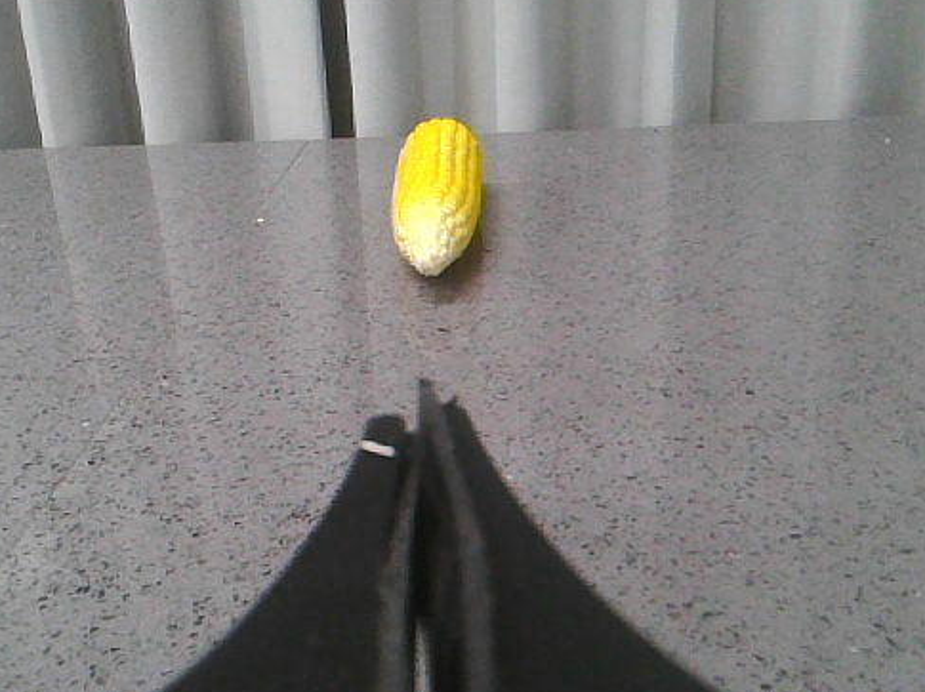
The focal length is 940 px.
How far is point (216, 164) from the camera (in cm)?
69.5
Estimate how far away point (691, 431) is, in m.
0.320
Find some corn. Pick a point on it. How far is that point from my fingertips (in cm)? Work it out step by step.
Where the fingertips would meet: at (428, 483), depth ≈ 11.7 cm
Corn: at (437, 195), depth ≈ 46.0 cm
Forward = object depth - fingertip depth = 46.0 - 11.7 = 34.3 cm
Right of the fingertips ≈ 1.4 cm
Down from the fingertips ≈ -4.7 cm
Straight-line distance = √(forward² + right² + down²) = √(34.3² + 1.4² + (-4.7)²) = 34.6 cm
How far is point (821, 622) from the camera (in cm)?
23.7
